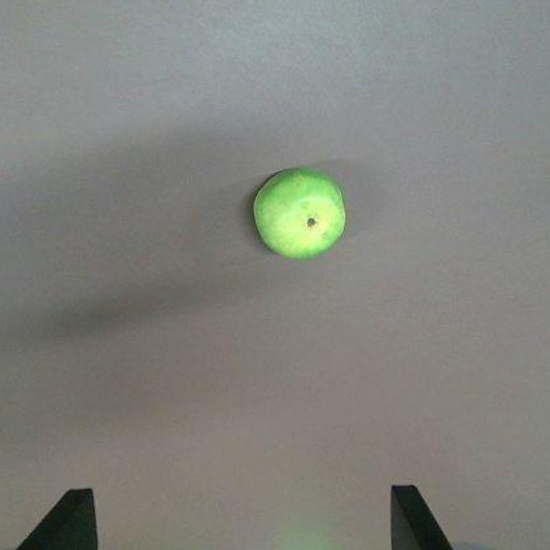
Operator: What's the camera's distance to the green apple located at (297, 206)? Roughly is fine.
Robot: It's roughly 42 cm from the lens.
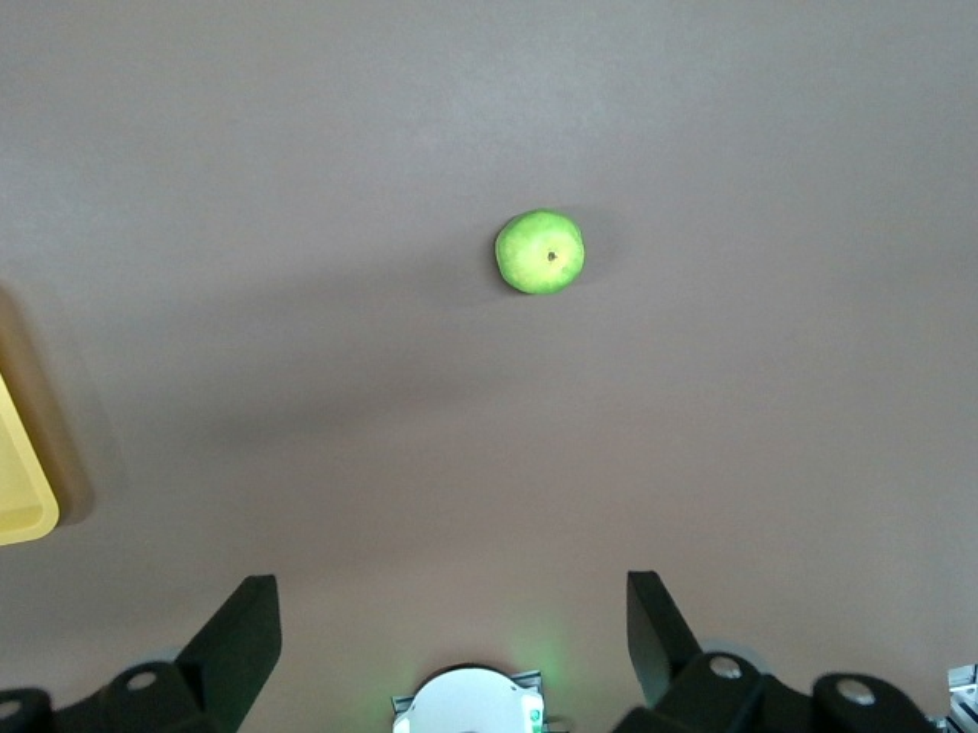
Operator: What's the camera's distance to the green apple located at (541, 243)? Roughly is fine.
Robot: It's roughly 51 cm from the lens.
